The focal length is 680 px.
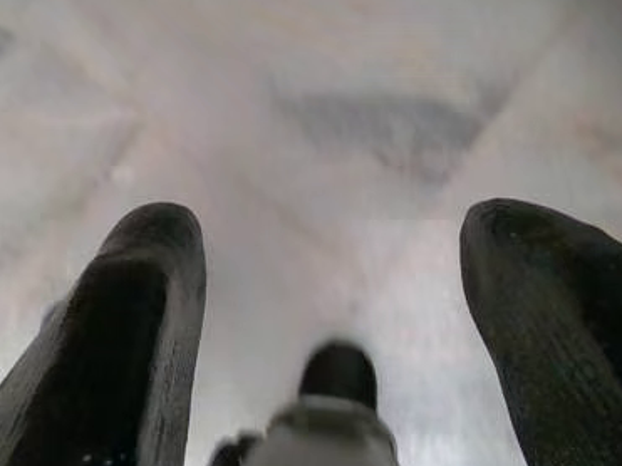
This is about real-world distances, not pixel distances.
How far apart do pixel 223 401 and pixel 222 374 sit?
2.4cm

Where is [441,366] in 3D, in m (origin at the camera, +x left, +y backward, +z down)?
(-0.115, -0.626, 0.118)

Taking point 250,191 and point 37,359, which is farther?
point 250,191

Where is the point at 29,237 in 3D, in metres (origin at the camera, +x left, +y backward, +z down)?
(0.285, -0.666, 0.005)

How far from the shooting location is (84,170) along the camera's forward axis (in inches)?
26.39

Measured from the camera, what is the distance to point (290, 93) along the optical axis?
0.668 m

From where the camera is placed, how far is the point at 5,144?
2.234ft

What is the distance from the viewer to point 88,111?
26.74 inches

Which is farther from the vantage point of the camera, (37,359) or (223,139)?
(223,139)

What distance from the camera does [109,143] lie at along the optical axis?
672 millimetres

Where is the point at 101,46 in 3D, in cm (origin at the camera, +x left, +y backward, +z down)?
(22.2, -69.0, -19.7)

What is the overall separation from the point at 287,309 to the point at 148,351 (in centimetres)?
58.2

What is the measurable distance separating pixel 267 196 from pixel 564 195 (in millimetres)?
275

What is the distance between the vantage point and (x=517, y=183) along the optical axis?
0.645 meters

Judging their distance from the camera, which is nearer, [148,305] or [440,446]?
[148,305]

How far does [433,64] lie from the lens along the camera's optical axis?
0.663m

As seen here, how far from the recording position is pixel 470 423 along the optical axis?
61.9 centimetres

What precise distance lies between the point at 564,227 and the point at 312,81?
603 millimetres

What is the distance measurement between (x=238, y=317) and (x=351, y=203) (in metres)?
0.151

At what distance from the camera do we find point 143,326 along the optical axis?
0.063 metres

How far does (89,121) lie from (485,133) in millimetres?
394
